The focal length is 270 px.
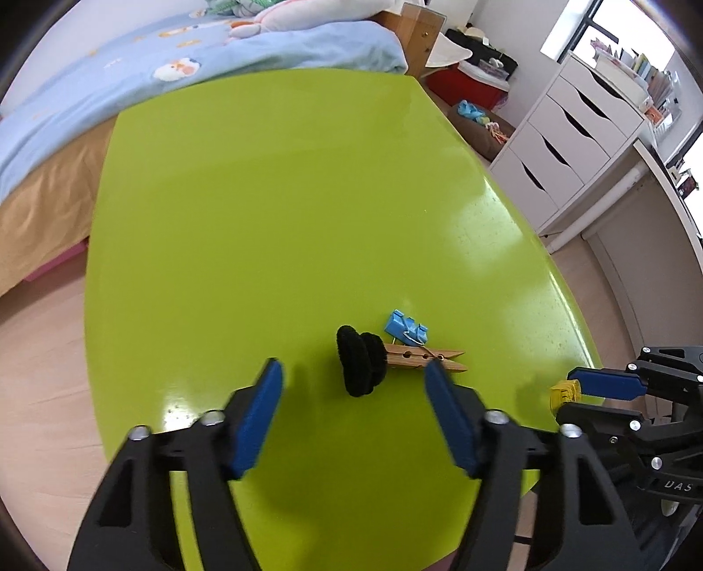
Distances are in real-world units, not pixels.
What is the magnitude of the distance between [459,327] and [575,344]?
157 mm

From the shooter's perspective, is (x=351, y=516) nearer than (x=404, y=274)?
Yes

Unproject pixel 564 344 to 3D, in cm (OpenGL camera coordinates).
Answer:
(20.4, -4.5, -20.2)

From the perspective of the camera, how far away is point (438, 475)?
0.443ft

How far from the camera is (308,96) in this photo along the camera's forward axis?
0.268m

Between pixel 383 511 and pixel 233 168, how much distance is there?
276 millimetres

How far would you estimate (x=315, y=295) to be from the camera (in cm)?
16.7

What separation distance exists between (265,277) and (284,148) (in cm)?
13.6

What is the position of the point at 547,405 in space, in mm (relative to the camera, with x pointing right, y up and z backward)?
(160, -90, -170)

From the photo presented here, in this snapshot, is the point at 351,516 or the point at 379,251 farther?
the point at 379,251

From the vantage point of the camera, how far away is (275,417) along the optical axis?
133 mm

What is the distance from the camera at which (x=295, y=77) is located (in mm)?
289

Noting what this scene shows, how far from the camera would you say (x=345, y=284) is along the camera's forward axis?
17.5cm

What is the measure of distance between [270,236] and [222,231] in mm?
36

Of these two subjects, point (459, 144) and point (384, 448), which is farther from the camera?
point (459, 144)

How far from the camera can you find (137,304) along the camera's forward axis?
0.138 metres

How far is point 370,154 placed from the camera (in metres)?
0.238

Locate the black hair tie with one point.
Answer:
[360, 367]
